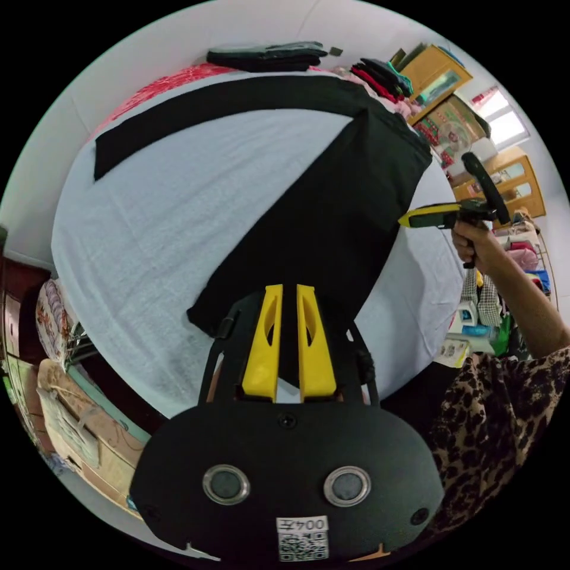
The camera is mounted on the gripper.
Determine whether the point at x=221, y=423 is positioned farther from the camera than the point at x=417, y=337. no
camera to the point at x=395, y=335 distance pls
Roughly is fine. It's 269 mm away.
Are the camera and the point at x=257, y=385 separated by more than 40 mm? yes
Estimate the distance from the camera to the point at x=390, y=338. Roughly is fine. It's roughly 265 mm from the lens.
How far is the point at x=198, y=170 from the point at x=417, y=337? Roughly is fine. The distance is about 512 mm.
Of the point at x=198, y=170 and the point at x=408, y=232, which lies nearer to the camera? The point at x=198, y=170 is nearer.
The point at x=395, y=335 and the point at x=221, y=423: distance? Roughly is fine. That's roughly 320 mm.
